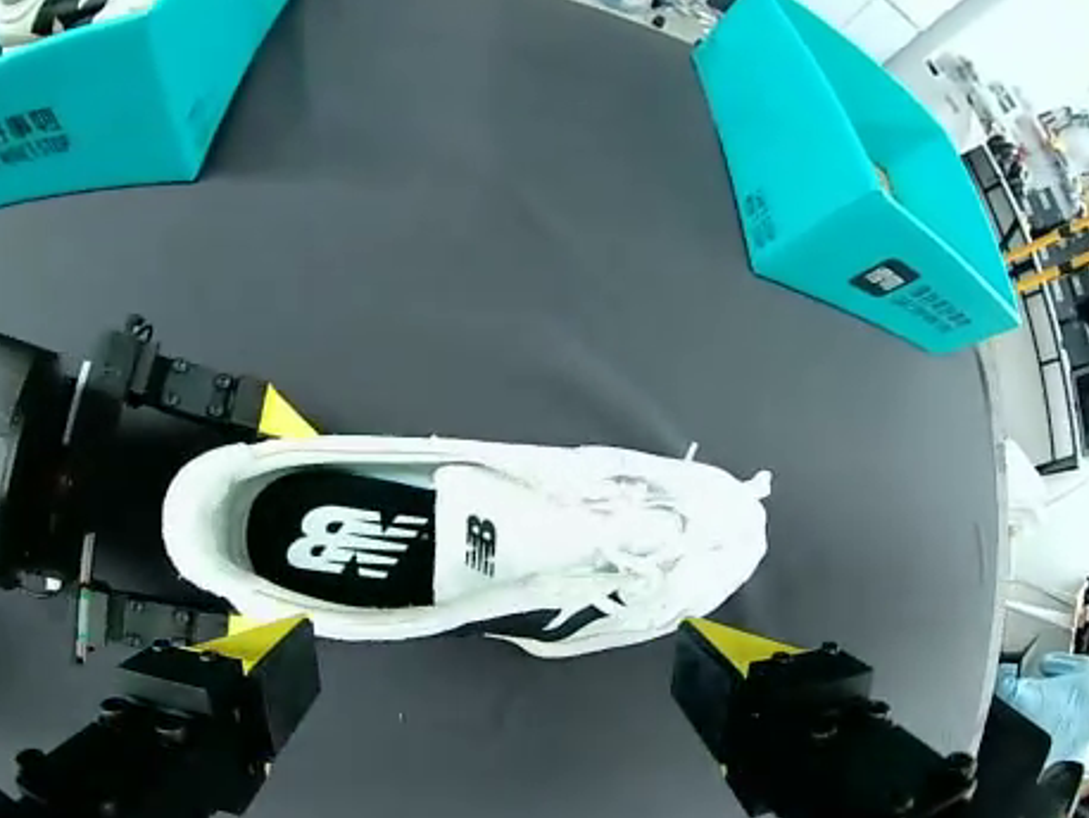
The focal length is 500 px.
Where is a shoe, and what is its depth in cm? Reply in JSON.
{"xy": [564, 552], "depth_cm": 18.5}
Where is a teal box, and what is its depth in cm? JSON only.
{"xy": [816, 124], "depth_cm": 25.6}
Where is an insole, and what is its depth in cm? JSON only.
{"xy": [336, 536], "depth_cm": 20.3}
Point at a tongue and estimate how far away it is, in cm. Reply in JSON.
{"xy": [500, 533], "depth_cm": 17.8}
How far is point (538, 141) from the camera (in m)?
0.315
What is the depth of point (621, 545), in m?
0.196
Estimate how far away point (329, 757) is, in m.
0.221
